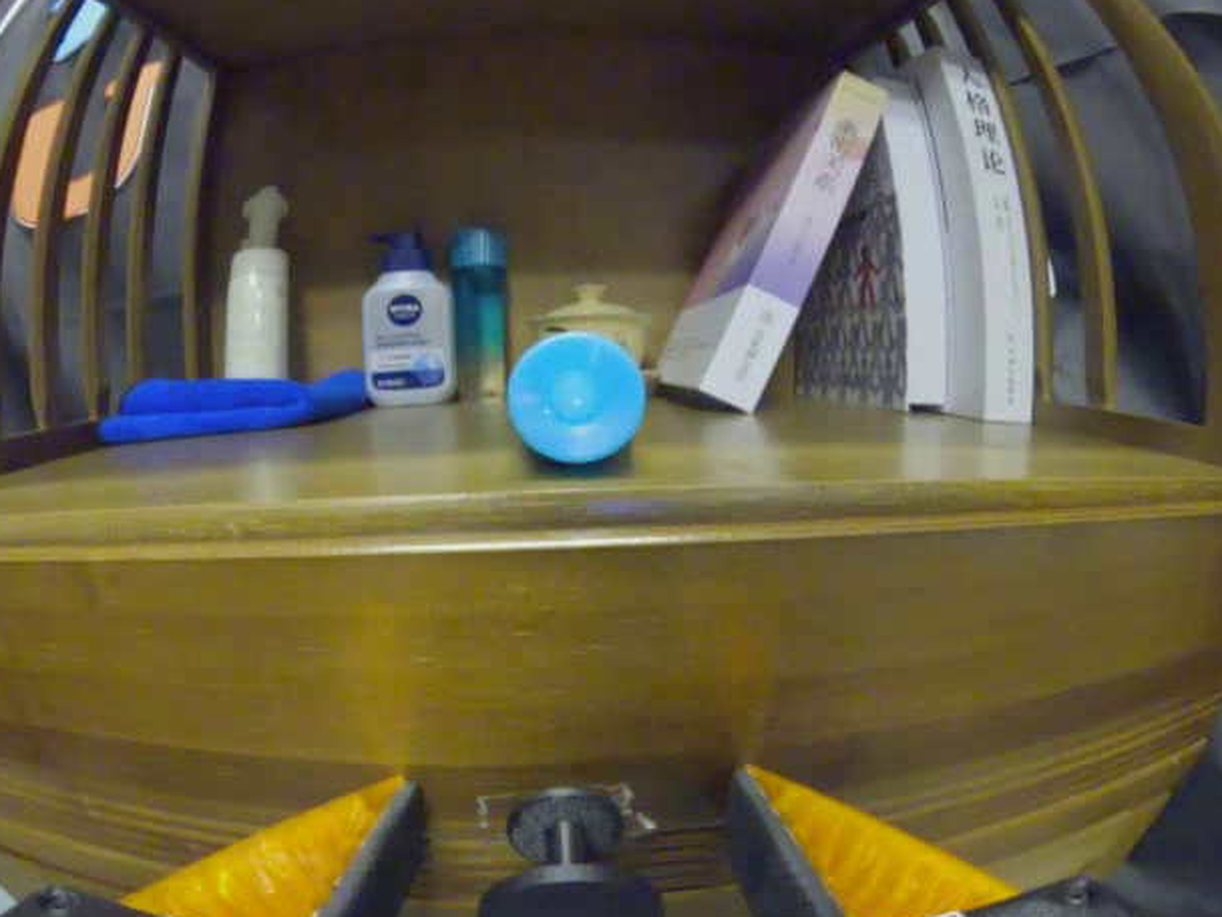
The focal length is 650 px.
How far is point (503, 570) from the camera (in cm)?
11.6
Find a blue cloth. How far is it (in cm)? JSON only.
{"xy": [210, 405], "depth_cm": 29.6}
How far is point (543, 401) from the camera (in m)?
0.142
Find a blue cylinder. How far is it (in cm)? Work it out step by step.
Position in the image: (577, 385)
Edges: (507, 398), (644, 398)
Size in the image = 644 - 507 = 137 px
Actual size ≈ 3.1 cm
Depth = focal length * actual size / size in the image = 650 * 3.1 / 137 = 14.7 cm
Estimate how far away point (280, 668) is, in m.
0.120
